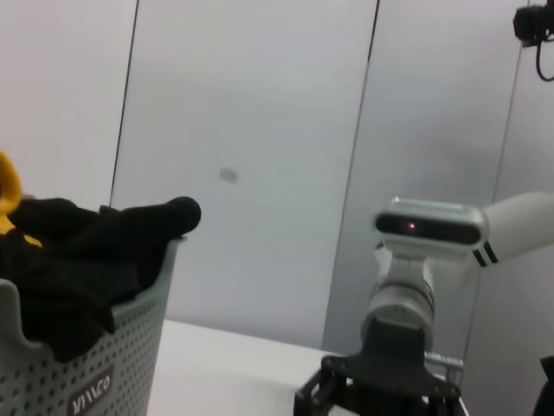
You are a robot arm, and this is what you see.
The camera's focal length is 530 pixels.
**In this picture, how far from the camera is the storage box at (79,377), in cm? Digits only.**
31.3

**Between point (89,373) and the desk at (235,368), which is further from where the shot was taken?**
desk at (235,368)

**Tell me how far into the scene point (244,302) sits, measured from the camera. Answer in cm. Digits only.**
87.4

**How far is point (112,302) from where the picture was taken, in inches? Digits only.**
12.6

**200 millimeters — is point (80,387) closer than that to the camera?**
No

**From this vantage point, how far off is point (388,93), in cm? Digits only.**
95.2

